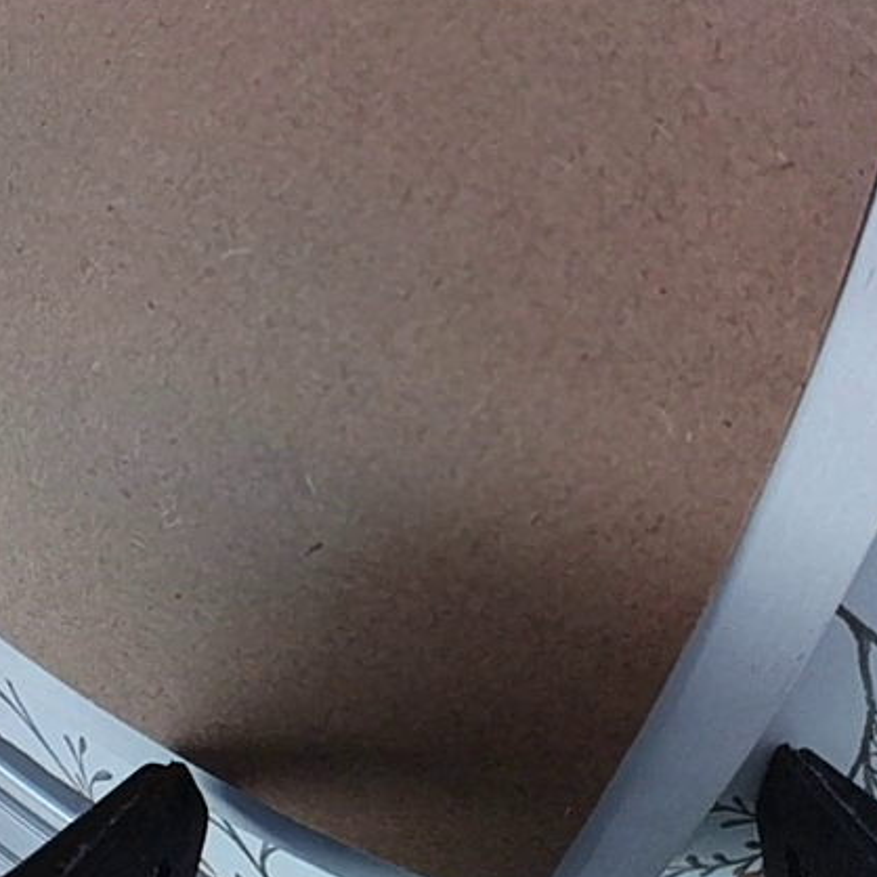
The brown backing board at column 311, row 328 is positioned to the gripper's left.
